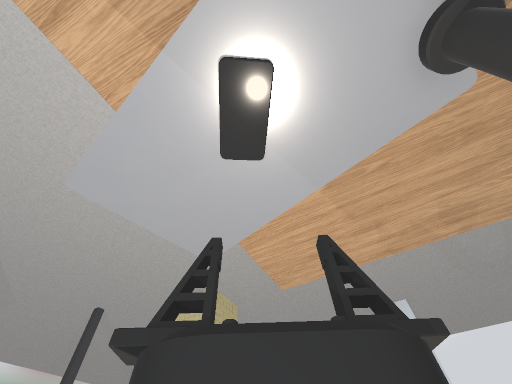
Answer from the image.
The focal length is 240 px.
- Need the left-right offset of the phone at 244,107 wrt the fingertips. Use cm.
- Left by 1.6 centimeters
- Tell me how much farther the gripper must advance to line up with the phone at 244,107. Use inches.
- 10.5 inches
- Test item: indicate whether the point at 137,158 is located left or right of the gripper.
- Left
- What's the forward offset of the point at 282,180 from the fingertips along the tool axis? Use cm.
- 28.0 centimeters
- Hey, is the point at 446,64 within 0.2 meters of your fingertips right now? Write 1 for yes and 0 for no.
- 0
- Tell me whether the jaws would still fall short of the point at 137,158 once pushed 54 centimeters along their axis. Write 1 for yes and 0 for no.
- 0
